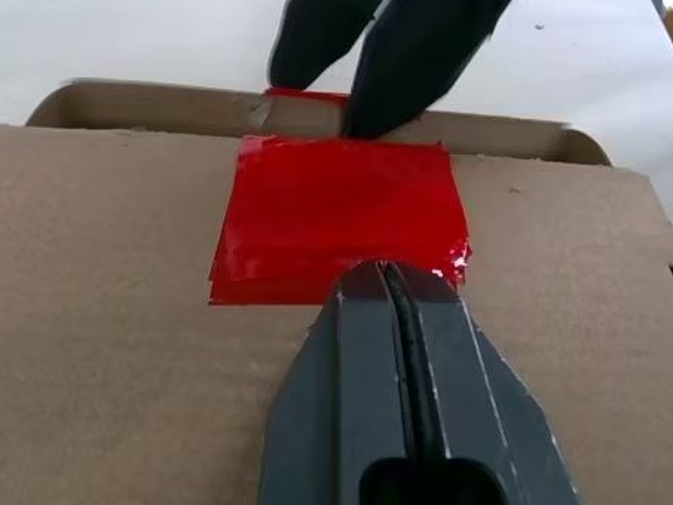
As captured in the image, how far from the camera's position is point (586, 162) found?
0.170 m

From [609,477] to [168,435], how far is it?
0.066 meters

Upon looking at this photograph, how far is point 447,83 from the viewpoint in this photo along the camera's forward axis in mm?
148

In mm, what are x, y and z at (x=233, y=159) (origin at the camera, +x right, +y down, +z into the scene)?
(-22, -20, 127)

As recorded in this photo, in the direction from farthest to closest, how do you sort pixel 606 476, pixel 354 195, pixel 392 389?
pixel 354 195 > pixel 606 476 > pixel 392 389

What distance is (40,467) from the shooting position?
82 millimetres

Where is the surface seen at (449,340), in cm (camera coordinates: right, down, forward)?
(1.3, 1.1, 7.0)

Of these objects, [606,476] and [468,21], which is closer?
[606,476]

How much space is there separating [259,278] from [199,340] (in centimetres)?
1.6

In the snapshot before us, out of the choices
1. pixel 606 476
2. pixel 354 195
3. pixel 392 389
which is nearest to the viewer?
pixel 392 389

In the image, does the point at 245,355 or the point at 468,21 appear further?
the point at 468,21

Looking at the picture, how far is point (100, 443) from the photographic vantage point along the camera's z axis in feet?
0.279

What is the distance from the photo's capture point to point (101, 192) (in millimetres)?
119

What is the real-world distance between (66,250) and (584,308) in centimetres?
9.6

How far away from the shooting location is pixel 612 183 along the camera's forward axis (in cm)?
13.0

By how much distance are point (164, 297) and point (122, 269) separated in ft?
0.034

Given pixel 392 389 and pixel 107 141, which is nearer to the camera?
pixel 392 389

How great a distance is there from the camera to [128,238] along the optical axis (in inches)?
4.39

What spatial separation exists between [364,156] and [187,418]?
0.224ft

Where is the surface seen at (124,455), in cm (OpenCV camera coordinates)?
(-3.0, 2.9, 8.4)

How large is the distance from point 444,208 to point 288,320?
0.041 m

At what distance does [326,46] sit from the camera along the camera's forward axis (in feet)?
0.654

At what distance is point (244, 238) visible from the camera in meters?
0.112
